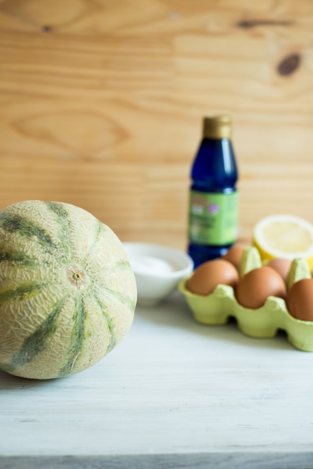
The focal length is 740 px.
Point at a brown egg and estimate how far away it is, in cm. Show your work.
Position in the image: (212, 276)
Opposite edges: (186, 285), (235, 268)
Apparent size = √((235 − 186)² + (285 − 268)²) = 52 px
Real size ≈ 4.9 cm
Depth = focal length × real size ÷ apparent size = 740 × 4.9 ÷ 52 = 69.7 cm
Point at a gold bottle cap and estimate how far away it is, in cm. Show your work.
Position in the image: (217, 127)
Opposite edges: (203, 128), (231, 125)
Apparent size = √((231 − 203)² + (128 − 125)²) = 28 px
Real size ≈ 2.9 cm
Depth = focal length × real size ÷ apparent size = 740 × 2.9 ÷ 28 = 76.6 cm
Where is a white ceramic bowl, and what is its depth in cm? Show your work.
Position in the image: (157, 270)
Opposite edges: (135, 242), (172, 290)
Apparent size = √((172 − 135)² + (290 − 242)²) = 61 px
Real size ≈ 6.1 cm
Depth = focal length × real size ÷ apparent size = 740 × 6.1 ÷ 61 = 74.0 cm
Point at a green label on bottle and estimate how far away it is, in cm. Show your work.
Position in the image: (213, 218)
Opposite edges: (213, 192), (213, 245)
Apparent size = 245 − 192 = 53 px
Real size ≈ 5.5 cm
Depth = focal length × real size ÷ apparent size = 740 × 5.5 ÷ 53 = 76.8 cm
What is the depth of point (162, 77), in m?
0.815
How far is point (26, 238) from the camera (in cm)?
57.0
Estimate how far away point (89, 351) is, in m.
0.576
